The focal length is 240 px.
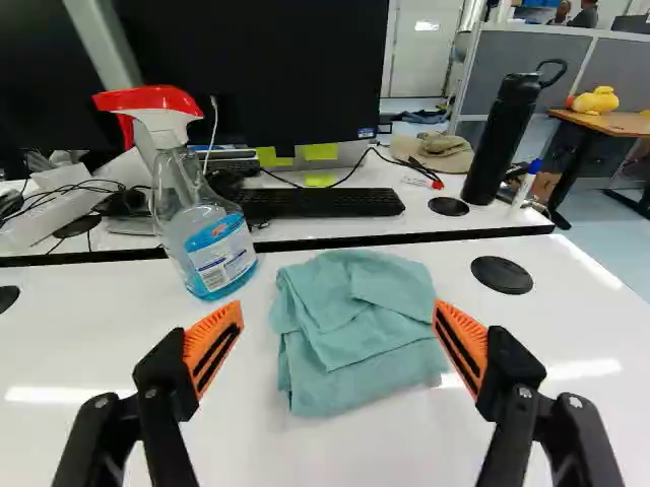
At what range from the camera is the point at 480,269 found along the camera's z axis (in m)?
0.408

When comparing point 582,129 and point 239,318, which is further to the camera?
point 582,129

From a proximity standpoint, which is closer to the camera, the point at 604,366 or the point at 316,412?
the point at 316,412

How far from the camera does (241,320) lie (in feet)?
0.608

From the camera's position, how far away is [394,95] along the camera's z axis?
5.120 m

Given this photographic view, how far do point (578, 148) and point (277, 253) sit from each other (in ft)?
7.553

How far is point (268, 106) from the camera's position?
0.445 metres

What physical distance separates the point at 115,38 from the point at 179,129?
0.205m

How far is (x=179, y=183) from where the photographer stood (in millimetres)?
281

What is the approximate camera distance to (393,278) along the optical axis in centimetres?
35.7

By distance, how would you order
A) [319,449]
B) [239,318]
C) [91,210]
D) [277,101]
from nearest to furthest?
[239,318]
[319,449]
[277,101]
[91,210]

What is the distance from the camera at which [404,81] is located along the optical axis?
4939 mm

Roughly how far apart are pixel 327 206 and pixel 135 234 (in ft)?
1.301

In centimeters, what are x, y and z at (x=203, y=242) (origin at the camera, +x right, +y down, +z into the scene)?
(-16.8, -1.2, 31.2)

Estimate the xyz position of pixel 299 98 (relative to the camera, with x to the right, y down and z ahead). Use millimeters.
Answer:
(-65, -284, 447)

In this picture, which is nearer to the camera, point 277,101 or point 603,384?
point 603,384

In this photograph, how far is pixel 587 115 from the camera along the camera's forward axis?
160.1cm

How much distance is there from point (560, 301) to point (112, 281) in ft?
2.324

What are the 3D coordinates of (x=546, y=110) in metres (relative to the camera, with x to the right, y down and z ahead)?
(1.517, -1.013, 1.685)

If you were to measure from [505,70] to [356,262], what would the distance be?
1972mm

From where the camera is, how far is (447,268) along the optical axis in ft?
1.363

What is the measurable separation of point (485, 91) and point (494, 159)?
1.574m

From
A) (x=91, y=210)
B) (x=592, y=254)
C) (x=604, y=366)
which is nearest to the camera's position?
(x=604, y=366)
